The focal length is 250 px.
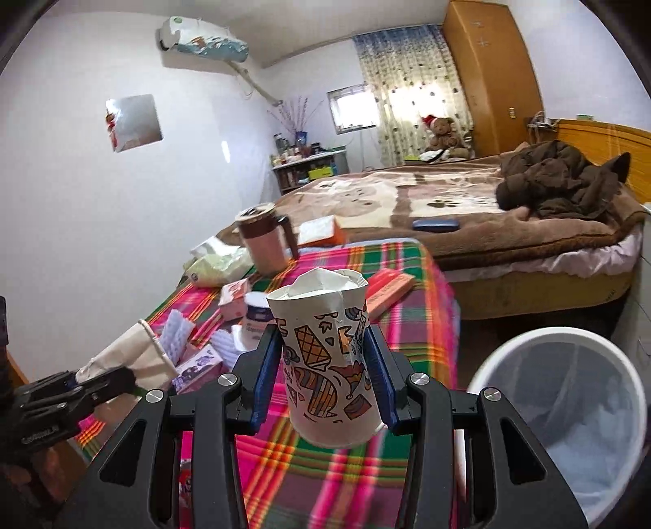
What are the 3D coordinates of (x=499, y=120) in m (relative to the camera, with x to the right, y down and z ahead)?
(1.338, -1.121, 1.249)

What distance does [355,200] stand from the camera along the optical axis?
3.641ft

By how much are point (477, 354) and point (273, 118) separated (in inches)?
112.56

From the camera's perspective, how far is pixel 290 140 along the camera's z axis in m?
2.59

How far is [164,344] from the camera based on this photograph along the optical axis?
0.845 feet

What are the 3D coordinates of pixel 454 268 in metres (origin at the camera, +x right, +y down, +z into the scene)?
(0.321, -0.005, 0.537)

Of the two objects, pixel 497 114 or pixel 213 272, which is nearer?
pixel 213 272

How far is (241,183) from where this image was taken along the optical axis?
201.6 cm

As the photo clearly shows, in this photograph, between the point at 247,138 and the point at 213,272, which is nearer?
the point at 213,272

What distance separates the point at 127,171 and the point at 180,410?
1581 millimetres

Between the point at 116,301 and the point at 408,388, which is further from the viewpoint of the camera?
the point at 116,301

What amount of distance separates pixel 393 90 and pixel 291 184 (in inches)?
58.58

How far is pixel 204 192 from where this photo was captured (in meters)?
1.65

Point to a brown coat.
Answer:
(562, 179)

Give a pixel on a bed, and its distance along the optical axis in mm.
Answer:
(448, 211), 759 mm

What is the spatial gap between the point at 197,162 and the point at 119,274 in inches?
38.47

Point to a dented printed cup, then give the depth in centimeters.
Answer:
(330, 358), 9.6 centimeters

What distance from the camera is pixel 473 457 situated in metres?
0.05

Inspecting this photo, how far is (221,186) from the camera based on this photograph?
1.80m

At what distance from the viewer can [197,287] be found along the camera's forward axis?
1.768 feet
